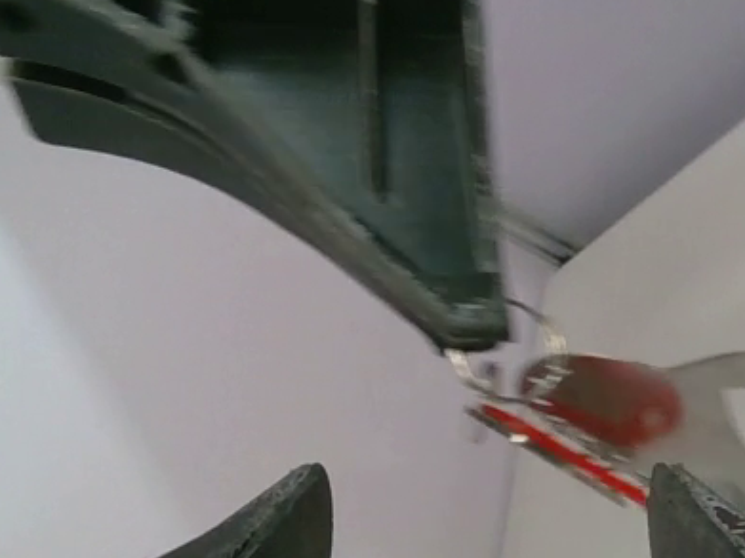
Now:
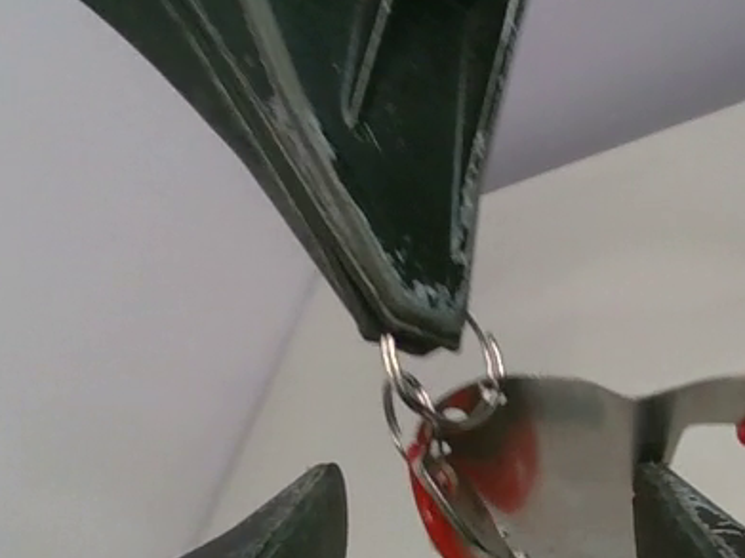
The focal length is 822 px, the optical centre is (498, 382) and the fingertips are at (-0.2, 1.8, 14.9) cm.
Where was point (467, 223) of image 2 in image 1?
[491, 235]
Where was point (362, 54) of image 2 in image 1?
[364, 138]
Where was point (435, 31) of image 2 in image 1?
[424, 75]
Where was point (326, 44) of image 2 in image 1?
[343, 137]
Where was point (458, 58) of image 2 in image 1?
[449, 89]
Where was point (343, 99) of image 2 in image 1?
[364, 182]
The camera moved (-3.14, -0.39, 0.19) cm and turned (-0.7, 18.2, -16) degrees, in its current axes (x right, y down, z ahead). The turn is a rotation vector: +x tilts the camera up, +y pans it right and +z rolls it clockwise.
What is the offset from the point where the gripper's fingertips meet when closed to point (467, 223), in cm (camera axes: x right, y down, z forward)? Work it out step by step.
Same point in image 1: (491, 235)
Lens distortion: small
Corrected for the turn = (491, 235) rotated by (0.7, -18.2, 16) degrees = (269, 184)
Parallax in x = 269 - 467 = -198 px
Pixels from centre = 269 - 498 = -229 px
Depth = (focal length * move right - pixels from centre * move ahead) / parallax = (822 * (-3.14) - (-229) * 0.19) / (-198) = (-2581.08 - (-43.51)) / (-198) = -2537.57 / (-198) = 12.8 cm
Right of the camera = (x - centre x) * depth / focal length = (467 - 498) * 12.8 / 822 = -0.5 cm
Down from the camera = (y - centre y) * depth / focal length = (223 - 382) * 12.8 / 822 = -2.5 cm
Offset = (right, down, depth) - fingertips = (-0.5, -2.5, 12.8) - (-0.2, 1.8, 14.9) = (-0.3, -4.3, -2.1) cm
Between the fingers? no
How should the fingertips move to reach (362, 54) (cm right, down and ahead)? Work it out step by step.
Same point in image 1: (364, 138)
Lens distortion: small
Corrected for the turn = (364, 138) rotated by (0.7, -18.2, 16) degrees = (160, 34)
Parallax in x = 160 - 362 = -202 px
Pixels from centre = 160 - 498 = -338 px
Depth = (focal length * move right - pixels from centre * move ahead) / parallax = (822 * (-3.14) - (-338) * 0.19) / (-202) = (-2581.08 - (-64.22)) / (-202) = -2516.86 / (-202) = 12.5 cm
Right of the camera = (x - centre x) * depth / focal length = (362 - 498) * 12.5 / 822 = -2.1 cm
Down from the camera = (y - centre y) * depth / focal length = (54 - 382) * 12.5 / 822 = -5.0 cm
Offset = (right, down, depth) - fingertips = (-2.1, -5.0, 12.5) - (-0.2, 1.8, 14.9) = (-1.9, -6.8, -2.4) cm
Between the fingers? no
